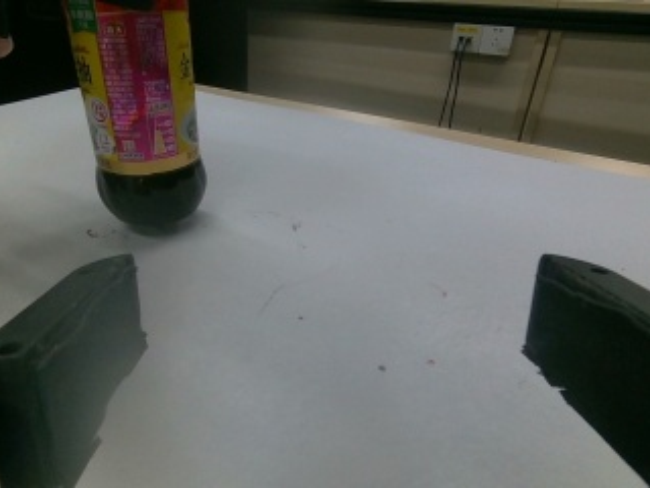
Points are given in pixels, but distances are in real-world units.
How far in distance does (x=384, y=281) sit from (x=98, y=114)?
17.9 centimetres

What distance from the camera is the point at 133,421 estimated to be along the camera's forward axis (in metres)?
0.163

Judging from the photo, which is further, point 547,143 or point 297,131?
point 547,143

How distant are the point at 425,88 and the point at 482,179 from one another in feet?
4.086

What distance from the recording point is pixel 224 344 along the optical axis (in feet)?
0.652

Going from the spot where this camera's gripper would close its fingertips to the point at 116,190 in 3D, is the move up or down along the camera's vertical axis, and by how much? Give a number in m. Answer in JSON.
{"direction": "up", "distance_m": 0.038}

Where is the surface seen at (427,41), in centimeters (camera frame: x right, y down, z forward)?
(32.3, -64.1, 142.2)

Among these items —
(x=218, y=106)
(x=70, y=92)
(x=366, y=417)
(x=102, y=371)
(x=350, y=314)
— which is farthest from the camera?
(x=70, y=92)

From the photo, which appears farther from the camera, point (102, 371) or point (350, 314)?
point (350, 314)

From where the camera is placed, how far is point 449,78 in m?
1.451

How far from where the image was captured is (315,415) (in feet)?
0.558

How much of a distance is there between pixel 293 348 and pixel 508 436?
91 mm

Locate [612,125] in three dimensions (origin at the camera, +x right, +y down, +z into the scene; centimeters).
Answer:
(84.6, -35.1, 135.9)

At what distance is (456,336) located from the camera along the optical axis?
0.687 feet

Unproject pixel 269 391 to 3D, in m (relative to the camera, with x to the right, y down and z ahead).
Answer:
(-0.023, 0.060, 0.179)

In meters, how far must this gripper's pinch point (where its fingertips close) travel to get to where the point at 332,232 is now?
0.171

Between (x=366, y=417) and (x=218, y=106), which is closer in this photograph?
(x=366, y=417)

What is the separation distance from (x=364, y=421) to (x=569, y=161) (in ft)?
1.333

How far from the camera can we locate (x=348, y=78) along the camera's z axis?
1.589 meters

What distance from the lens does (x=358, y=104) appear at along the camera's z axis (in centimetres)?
162.2

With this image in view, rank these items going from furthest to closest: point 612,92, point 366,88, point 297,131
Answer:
point 366,88 → point 612,92 → point 297,131

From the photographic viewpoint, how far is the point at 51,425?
6.1cm

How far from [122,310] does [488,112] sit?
156.1cm

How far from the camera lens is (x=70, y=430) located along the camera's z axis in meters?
0.066

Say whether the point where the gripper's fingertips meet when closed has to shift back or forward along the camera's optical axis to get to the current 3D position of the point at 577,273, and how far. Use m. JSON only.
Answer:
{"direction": "back", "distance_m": 0.030}

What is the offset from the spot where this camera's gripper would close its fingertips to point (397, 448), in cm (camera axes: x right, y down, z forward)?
(2.5, 6.7, 4.7)

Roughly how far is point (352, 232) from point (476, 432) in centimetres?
14.5
